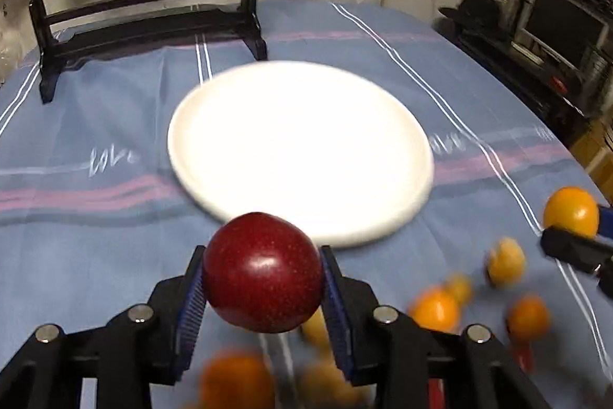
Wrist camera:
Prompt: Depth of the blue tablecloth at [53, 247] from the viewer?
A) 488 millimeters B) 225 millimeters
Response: B) 225 millimeters

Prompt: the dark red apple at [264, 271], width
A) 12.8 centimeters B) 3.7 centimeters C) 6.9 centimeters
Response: B) 3.7 centimeters

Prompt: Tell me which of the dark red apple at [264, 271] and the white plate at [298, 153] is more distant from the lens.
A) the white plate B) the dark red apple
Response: A) the white plate

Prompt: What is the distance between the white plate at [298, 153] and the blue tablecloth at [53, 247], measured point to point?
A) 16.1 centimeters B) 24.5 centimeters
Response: B) 24.5 centimeters

